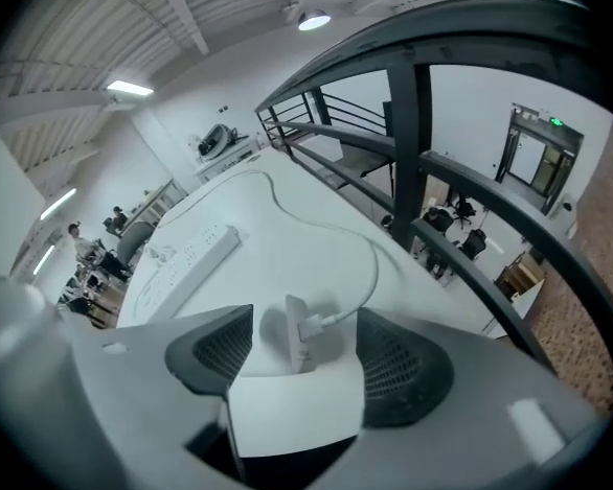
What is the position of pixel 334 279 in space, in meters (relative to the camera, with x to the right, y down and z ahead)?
(0.026, 0.033, 0.148)

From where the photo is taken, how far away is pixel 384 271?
0.440 feet

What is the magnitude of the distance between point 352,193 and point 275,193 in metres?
3.27

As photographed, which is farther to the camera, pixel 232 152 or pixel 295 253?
pixel 232 152

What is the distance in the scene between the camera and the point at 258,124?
2812 mm

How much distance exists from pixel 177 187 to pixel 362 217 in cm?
326.9

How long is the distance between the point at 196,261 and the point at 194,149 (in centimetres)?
382.0

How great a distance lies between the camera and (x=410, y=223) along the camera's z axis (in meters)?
0.34

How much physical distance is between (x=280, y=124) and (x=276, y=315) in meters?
1.31

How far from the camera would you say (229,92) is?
2.14 metres

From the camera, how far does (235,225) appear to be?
274 millimetres

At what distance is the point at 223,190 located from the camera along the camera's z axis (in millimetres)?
431

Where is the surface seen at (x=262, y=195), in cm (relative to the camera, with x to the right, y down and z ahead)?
(-9.1, -10.0, 30.6)

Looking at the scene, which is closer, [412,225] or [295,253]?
[295,253]

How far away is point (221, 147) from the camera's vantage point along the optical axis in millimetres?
1018

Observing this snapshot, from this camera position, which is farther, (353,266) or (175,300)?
(175,300)

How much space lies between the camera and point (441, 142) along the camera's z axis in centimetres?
276.7
